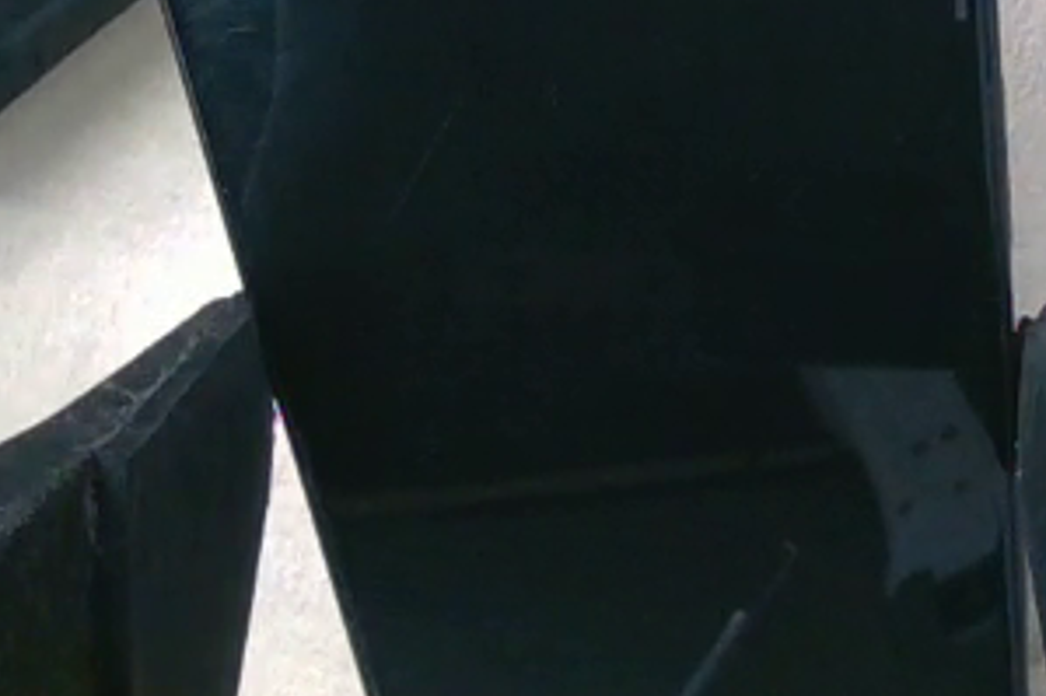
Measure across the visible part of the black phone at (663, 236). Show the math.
Actual size: about 7.0 cm
Edges: (243, 271), (1006, 208)
Size in the image = sqrt((1006 - 243)^2 + (271 - 208)^2) = 766 px
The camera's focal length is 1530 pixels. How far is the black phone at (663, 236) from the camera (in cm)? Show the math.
Distance from the camera = focal length * actual size / size in the image = 1530 * 7.0 / 766 = 14.0 cm
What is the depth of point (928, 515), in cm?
14.6
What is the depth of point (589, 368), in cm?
14.2
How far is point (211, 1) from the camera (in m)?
0.133
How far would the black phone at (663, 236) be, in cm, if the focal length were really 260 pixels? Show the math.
Distance from the camera = focal length * actual size / size in the image = 260 * 7.0 / 766 = 2.4 cm
